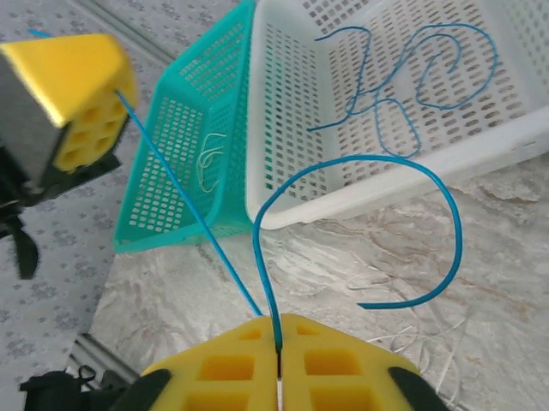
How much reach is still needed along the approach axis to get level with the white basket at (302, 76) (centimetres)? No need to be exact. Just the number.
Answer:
38
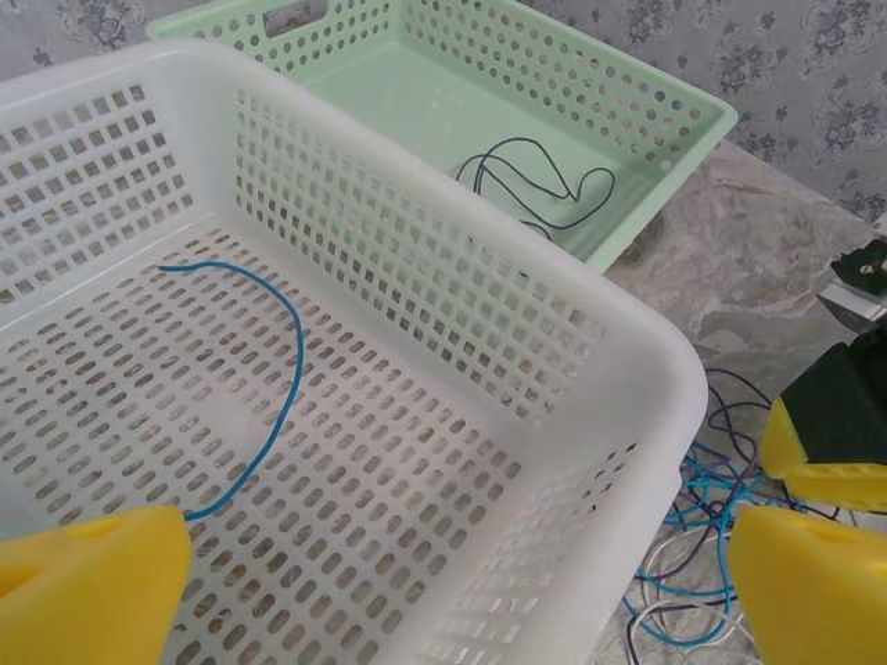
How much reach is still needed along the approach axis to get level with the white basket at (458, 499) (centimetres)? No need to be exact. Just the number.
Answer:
14
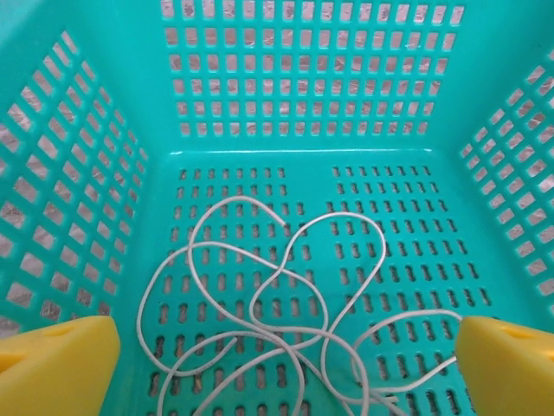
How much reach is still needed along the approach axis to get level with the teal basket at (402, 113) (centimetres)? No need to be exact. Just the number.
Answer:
25
